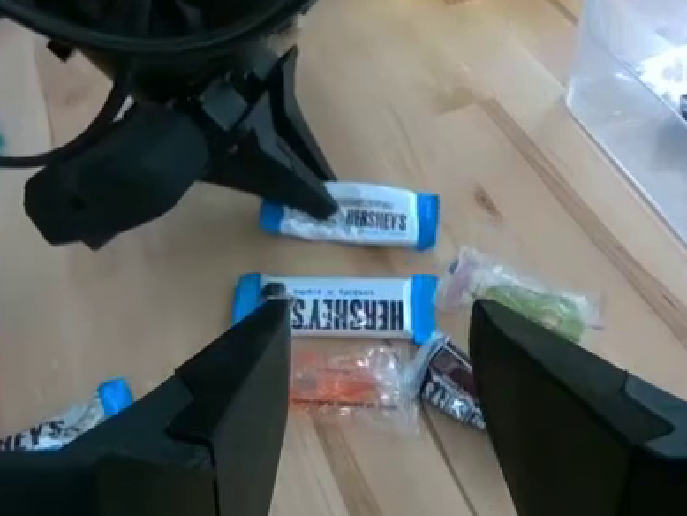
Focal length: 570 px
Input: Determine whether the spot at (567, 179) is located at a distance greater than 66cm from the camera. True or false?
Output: false
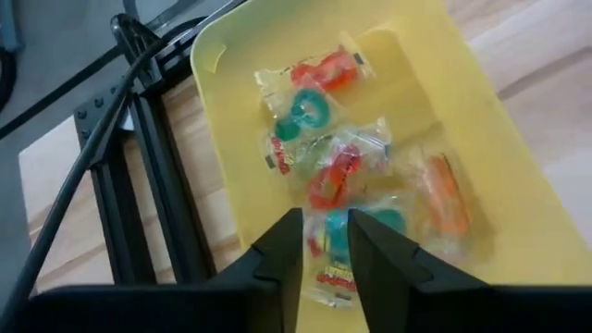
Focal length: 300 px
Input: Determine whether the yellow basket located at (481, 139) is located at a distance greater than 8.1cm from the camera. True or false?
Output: true
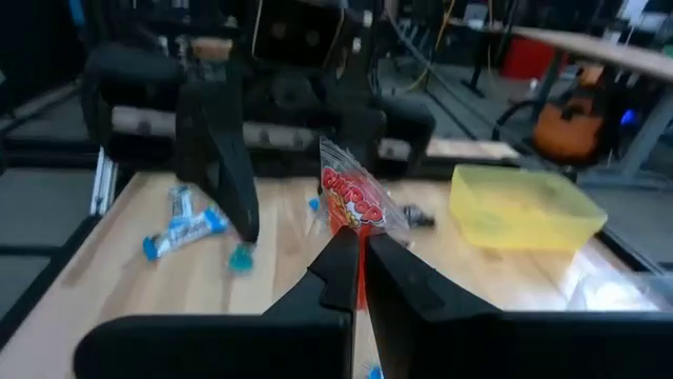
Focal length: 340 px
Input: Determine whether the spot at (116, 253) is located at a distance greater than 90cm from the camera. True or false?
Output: false
